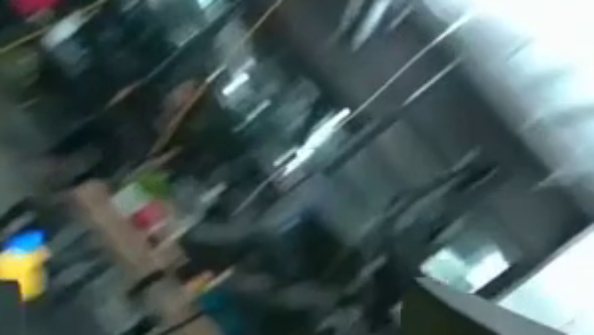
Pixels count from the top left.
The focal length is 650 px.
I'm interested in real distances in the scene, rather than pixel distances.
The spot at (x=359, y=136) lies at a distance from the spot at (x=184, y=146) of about 3.5 ft.
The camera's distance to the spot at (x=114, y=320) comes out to 9.4 ft.
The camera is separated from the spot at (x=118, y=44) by 13.5 ft.
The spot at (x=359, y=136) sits 13.2 ft from the camera.
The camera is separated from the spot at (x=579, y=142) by 13.1 ft.
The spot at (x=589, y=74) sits 12.1 ft from the camera.
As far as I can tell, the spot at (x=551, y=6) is 11.5 ft from the camera.
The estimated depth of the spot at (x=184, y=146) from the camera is 13.2 ft.
